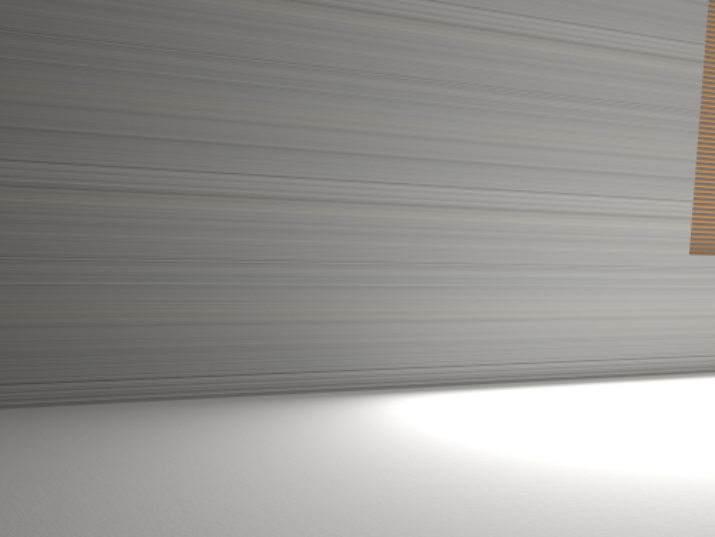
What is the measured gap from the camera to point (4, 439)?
466 centimetres

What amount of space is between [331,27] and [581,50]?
1444mm

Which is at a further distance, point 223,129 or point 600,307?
point 600,307

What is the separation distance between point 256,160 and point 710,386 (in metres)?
2.76

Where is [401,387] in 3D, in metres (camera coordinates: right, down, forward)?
(0.21, 0.56, 6.03)

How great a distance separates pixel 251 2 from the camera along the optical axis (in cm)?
542

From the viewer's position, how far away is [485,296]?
6.21 meters

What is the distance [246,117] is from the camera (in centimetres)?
548

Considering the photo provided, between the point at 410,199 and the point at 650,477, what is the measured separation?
75.4 inches

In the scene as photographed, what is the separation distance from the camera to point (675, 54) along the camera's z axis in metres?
6.65

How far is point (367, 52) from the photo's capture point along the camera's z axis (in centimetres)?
572

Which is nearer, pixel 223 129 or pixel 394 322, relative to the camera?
pixel 223 129

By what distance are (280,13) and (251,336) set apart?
1.41 meters

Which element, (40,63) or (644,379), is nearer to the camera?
(40,63)

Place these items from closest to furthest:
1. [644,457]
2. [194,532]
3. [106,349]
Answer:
[194,532] < [644,457] < [106,349]

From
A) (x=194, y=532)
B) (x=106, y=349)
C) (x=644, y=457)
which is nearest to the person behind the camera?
(x=194, y=532)

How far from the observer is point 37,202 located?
5.09m

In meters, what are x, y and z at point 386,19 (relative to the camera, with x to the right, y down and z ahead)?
(0.13, -1.14, 5.75)

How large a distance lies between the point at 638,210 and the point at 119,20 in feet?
9.69

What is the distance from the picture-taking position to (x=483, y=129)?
6.08 m

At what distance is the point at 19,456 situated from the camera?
4.43 metres

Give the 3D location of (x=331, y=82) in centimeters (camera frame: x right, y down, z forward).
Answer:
(-11, -84, 566)

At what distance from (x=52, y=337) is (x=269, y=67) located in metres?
1.43
